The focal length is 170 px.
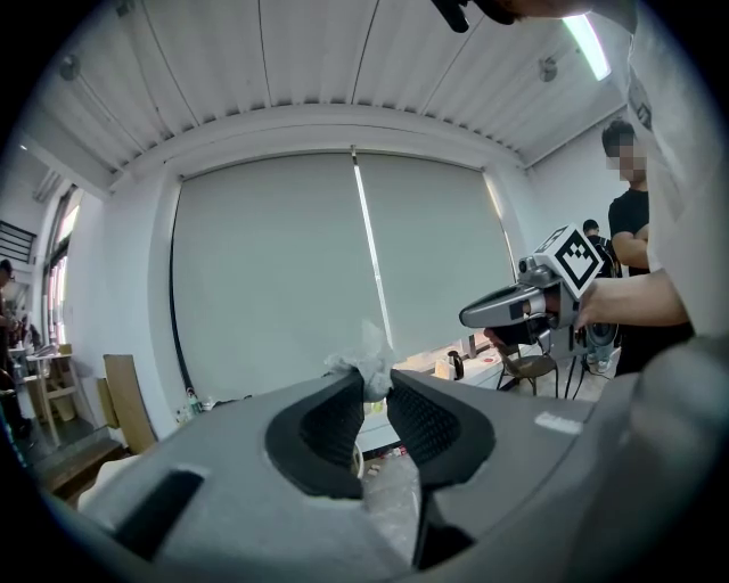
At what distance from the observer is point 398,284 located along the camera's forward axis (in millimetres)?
1358

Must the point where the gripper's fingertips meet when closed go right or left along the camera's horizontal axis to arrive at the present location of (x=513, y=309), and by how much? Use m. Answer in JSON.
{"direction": "right", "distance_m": 0.170}

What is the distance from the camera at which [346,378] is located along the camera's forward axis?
94 mm

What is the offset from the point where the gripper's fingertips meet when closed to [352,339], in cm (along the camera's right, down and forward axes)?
(-12.2, 32.2, 112.3)

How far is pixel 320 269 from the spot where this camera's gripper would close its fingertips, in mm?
1201

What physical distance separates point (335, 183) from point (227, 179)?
1014 mm

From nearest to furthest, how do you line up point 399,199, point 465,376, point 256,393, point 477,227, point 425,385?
point 425,385 < point 256,393 < point 465,376 < point 399,199 < point 477,227

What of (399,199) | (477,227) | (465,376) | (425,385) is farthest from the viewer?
(477,227)

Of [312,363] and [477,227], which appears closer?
[312,363]

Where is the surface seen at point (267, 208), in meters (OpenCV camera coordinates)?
(-0.811, -0.647, 1.195)

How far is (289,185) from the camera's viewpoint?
1.248m

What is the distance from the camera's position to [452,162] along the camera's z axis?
164.1 cm

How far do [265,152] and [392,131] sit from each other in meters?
1.191

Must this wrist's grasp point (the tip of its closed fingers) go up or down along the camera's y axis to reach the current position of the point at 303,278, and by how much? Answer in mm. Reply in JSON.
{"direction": "up", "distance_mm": 132}

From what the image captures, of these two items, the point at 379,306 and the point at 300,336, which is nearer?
the point at 300,336

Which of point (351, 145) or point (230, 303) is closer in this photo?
point (230, 303)

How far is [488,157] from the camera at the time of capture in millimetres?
1606

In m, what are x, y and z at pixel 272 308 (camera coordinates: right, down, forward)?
(-0.687, 0.137, 1.145)

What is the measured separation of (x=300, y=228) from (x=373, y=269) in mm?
651

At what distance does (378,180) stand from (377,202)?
0.242 m

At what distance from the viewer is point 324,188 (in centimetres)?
130.3

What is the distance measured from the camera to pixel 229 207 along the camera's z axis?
3.709ft

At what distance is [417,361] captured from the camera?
4.978 feet

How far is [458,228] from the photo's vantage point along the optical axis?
5.128ft

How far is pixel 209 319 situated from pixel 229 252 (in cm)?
54.7

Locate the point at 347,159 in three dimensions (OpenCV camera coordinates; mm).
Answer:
(-186, -1204, 1374)

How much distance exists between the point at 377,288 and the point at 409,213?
2.469 ft
